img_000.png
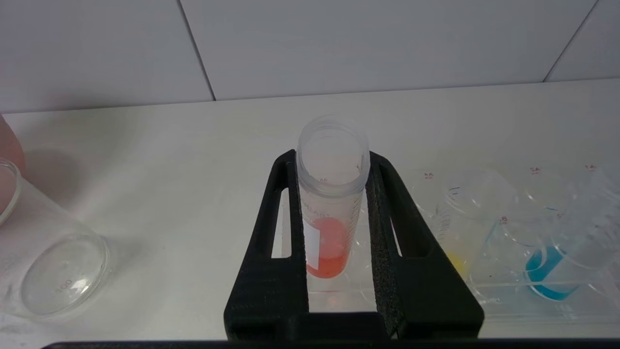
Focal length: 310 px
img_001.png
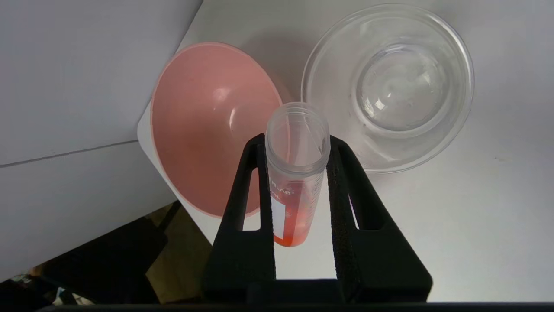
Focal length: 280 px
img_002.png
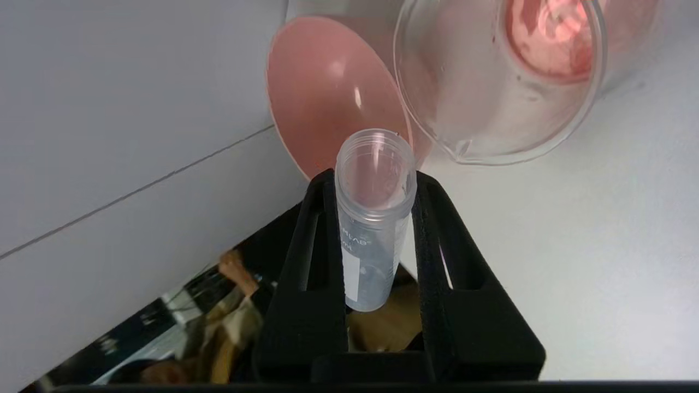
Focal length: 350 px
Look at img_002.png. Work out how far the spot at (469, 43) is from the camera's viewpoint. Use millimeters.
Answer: 240 mm
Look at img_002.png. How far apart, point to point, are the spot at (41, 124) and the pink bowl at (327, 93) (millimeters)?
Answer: 219 mm
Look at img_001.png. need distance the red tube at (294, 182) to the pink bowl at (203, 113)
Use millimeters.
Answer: 203 mm
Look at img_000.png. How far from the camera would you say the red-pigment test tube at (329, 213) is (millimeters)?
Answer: 124 mm
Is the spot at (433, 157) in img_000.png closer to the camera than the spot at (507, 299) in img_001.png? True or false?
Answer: false
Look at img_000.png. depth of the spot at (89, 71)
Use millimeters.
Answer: 350 mm
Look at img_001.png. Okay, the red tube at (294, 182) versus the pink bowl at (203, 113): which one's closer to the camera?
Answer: the red tube
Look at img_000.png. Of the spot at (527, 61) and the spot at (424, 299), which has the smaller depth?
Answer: the spot at (424, 299)
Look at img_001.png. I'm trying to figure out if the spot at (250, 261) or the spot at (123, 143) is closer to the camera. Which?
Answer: the spot at (250, 261)
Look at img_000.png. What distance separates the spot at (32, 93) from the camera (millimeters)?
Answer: 373 mm
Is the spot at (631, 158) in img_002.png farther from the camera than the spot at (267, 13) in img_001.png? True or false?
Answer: false
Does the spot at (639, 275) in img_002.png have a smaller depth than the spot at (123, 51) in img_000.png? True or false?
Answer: true
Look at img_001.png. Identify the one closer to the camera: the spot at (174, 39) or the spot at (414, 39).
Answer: the spot at (414, 39)
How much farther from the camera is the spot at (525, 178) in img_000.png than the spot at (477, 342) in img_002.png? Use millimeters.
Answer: 226 mm
